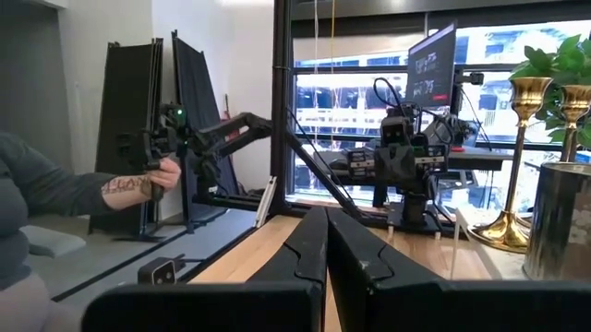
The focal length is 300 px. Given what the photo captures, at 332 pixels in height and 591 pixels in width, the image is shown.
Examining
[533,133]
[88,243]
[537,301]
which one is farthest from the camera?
[533,133]

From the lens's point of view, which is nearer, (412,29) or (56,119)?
(56,119)

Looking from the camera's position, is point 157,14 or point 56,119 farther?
point 56,119

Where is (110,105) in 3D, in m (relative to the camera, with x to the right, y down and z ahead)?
(-1.733, -0.557, 2.690)

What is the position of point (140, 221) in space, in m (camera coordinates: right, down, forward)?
(-1.445, 0.494, 2.675)

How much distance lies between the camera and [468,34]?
10.473 feet

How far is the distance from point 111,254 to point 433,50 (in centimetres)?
260.8

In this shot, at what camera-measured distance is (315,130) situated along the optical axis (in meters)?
3.904

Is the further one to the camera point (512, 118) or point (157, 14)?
point (512, 118)

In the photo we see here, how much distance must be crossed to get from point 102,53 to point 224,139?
8.875ft

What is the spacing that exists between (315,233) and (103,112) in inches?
126.65

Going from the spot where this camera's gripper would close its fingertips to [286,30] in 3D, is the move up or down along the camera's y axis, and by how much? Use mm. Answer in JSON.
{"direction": "up", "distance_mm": 368}

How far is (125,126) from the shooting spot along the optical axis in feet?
8.696

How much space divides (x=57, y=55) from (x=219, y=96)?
1596 mm

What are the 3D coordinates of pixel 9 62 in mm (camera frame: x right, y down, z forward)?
(-2820, -1012, 2868)

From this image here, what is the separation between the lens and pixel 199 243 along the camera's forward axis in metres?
2.586

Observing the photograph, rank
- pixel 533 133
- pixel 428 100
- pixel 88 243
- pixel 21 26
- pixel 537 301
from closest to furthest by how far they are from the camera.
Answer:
pixel 537 301, pixel 428 100, pixel 88 243, pixel 21 26, pixel 533 133

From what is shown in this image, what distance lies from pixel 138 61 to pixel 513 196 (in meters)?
3.054

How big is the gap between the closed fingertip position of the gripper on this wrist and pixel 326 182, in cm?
67.5

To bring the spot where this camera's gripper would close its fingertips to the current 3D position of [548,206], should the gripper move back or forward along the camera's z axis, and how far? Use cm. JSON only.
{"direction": "forward", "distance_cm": 10.4}

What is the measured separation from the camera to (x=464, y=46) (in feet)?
10.576

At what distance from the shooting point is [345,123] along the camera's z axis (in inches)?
149.85

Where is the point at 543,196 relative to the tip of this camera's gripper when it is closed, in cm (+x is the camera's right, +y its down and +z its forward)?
(16.8, 0.4, 10.9)

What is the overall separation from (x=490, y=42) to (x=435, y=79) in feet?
8.224

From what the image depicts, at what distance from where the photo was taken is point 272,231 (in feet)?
2.351

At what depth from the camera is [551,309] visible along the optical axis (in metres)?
0.036

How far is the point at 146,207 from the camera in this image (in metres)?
2.767
